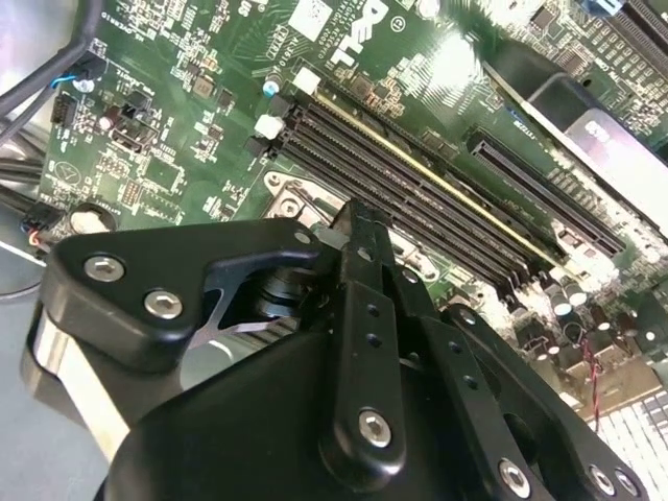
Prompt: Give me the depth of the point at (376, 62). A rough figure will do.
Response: approximately 156 millimeters

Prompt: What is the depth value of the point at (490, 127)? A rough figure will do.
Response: approximately 167 millimeters

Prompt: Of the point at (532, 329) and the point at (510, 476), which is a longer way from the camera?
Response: the point at (532, 329)

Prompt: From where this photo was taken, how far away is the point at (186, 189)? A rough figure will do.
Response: approximately 200 millimeters

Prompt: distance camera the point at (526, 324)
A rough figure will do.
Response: approximately 234 millimeters

